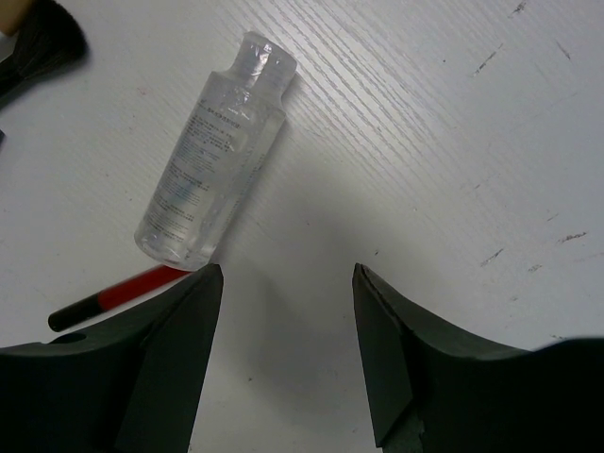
> If you index the photo as a matrix with rows counted from the top, does the dark fan brush near (51, 41) sit in a later row than the red pencil near (156, 277)?
no
> Which side should I shove the red pencil near (156, 277) from, right or left, so it slides out of the frame across the closer side edge?
right
> From the camera's view, which side of the red pencil near (156, 277) should I push, right or left, to slide it away from the dark fan brush near (51, 41)?
left
> From the viewpoint of someone looking back toward the camera, is the dark fan brush near (51, 41) on their left or right?
right
